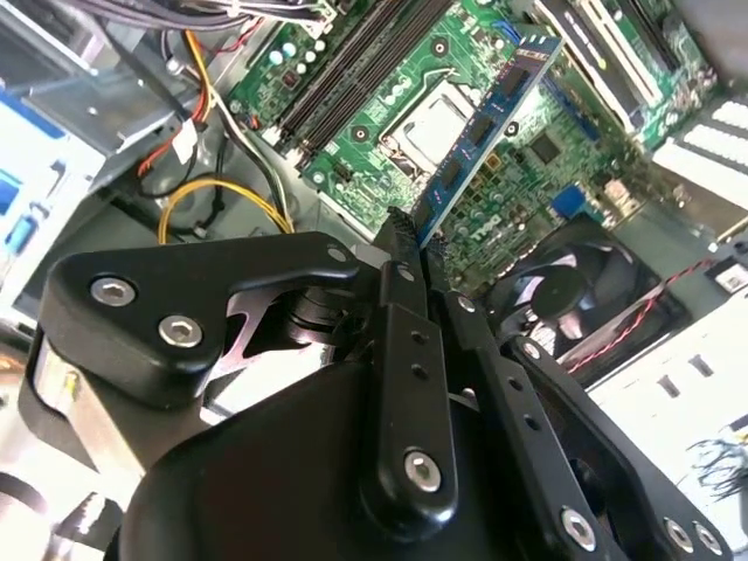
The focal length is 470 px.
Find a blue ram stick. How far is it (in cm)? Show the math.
Position in the image: (535, 53)
Edges: (416, 228), (547, 36)
Size in pixels = √((547 − 416)² + (228 − 36)²) = 232 px
True size ≈ 7.2 cm
Depth = focal length × true size / size in pixels = 470 × 7.2 / 232 = 14.6 cm
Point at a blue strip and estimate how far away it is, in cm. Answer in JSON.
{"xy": [44, 123], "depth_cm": 16.7}
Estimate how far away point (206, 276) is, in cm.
8.6
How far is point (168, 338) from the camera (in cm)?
7.0
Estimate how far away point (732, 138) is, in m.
0.29
